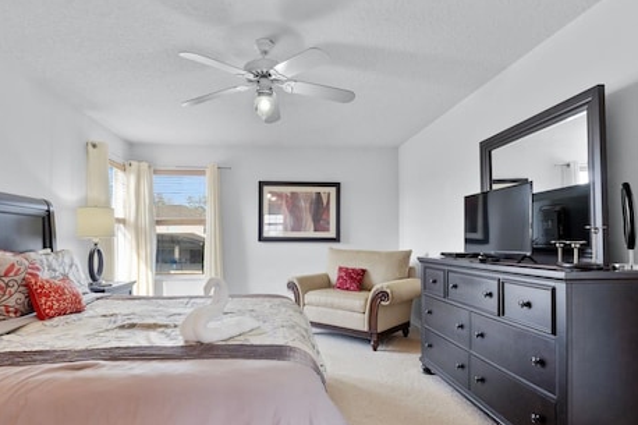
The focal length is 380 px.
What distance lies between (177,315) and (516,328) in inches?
71.4

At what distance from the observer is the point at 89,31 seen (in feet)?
7.52

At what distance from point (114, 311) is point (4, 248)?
3.71ft

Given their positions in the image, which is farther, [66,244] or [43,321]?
[66,244]

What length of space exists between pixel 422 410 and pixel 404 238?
3.01 meters

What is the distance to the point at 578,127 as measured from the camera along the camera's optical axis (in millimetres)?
2317

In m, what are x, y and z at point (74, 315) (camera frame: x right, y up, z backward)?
(-1.33, -0.56, -1.90)

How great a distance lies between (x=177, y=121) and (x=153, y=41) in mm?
1737

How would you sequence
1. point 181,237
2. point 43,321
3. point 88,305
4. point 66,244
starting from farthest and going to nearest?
point 181,237 > point 66,244 > point 88,305 > point 43,321

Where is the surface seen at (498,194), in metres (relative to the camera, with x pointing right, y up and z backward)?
(1.24, 0.12, -2.77)

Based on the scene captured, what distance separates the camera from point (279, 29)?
7.70 feet

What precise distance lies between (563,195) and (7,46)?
3.67m

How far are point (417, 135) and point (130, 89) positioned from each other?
335cm

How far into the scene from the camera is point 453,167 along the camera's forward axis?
3.97 metres

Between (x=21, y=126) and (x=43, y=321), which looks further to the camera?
(x=21, y=126)

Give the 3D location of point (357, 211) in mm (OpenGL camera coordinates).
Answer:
(527, 3, -5521)

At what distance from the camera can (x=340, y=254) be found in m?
4.91

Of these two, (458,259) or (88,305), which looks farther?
(458,259)

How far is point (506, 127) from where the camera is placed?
3.11 m

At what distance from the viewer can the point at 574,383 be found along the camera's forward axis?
5.71ft

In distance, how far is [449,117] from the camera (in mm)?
4094

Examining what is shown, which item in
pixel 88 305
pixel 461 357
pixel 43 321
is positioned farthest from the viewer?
pixel 461 357

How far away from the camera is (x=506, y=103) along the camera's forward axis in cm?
312
